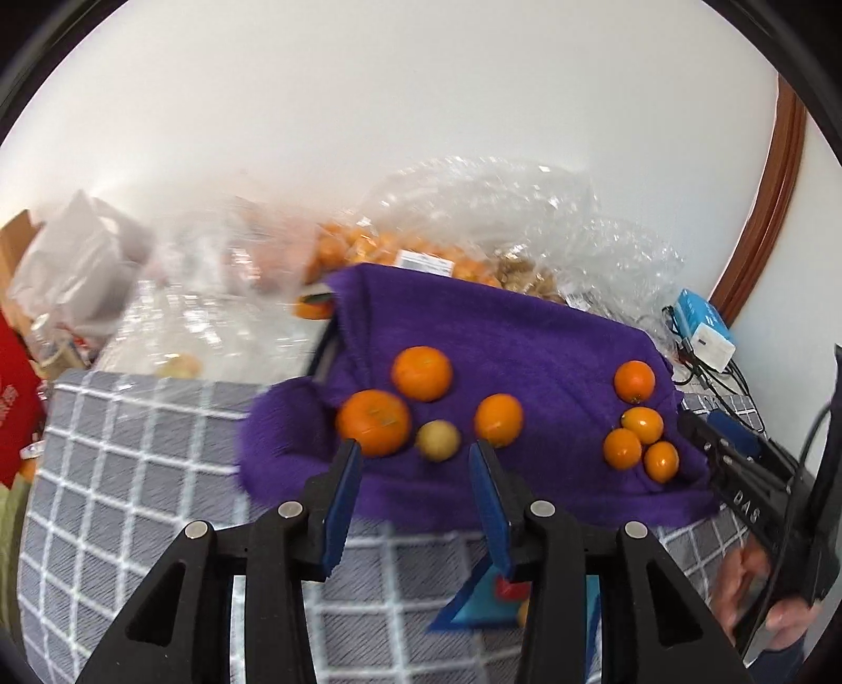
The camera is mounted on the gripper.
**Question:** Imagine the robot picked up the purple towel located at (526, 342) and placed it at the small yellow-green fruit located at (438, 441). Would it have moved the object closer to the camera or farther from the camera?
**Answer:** closer

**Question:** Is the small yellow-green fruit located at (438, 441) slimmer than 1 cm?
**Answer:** no

